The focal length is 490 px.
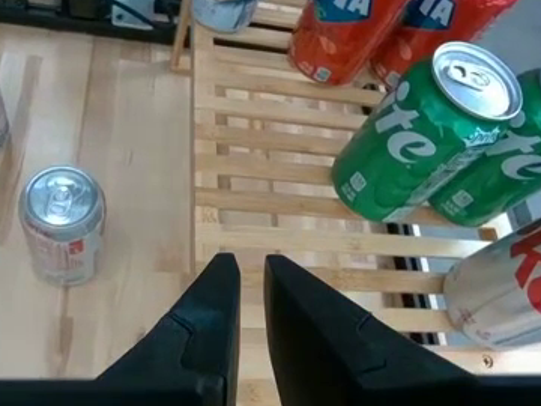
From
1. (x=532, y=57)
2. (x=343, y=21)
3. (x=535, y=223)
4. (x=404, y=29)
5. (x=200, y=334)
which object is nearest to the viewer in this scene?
(x=200, y=334)

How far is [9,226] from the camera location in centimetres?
43.9

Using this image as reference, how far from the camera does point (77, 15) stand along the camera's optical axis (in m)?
0.553

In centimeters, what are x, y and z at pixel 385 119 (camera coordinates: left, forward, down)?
(-6.7, 29.7, -4.9)

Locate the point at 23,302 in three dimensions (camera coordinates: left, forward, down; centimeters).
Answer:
(22.0, 41.3, 8.9)

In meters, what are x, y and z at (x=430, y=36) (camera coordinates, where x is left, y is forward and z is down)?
(-0.118, 0.377, -0.124)

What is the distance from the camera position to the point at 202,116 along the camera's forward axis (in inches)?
14.20

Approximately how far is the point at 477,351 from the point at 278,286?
0.295 metres

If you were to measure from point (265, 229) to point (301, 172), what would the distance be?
0.059m

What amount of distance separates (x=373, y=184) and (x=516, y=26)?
2.505 metres

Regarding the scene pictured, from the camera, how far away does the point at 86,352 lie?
1.356ft

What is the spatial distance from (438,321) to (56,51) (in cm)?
48.8

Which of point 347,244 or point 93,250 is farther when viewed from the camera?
point 93,250

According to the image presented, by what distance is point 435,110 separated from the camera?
269 millimetres

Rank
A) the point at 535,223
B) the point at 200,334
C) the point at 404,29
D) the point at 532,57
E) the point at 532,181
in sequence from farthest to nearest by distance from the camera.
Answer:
the point at 532,57 → the point at 404,29 → the point at 532,181 → the point at 535,223 → the point at 200,334

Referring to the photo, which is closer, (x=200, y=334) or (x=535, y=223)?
(x=200, y=334)

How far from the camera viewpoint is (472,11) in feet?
1.156

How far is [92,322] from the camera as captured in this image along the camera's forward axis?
16.78 inches

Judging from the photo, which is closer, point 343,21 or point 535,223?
point 535,223

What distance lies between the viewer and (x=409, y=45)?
391mm

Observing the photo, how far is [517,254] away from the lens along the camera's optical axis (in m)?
0.290

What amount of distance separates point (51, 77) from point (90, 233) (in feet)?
0.866

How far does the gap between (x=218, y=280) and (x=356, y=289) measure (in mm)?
258
